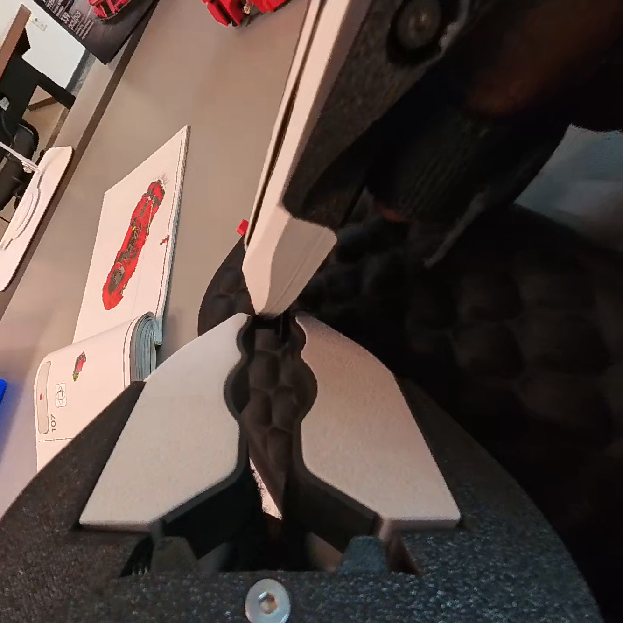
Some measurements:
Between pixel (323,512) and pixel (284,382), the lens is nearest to pixel (323,512).
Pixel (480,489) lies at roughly 6.9 cm from the camera.
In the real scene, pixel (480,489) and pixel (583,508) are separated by 3.6 cm, point to point.
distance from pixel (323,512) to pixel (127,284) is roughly 26.5 cm
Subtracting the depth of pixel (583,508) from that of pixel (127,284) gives 19.3 cm.
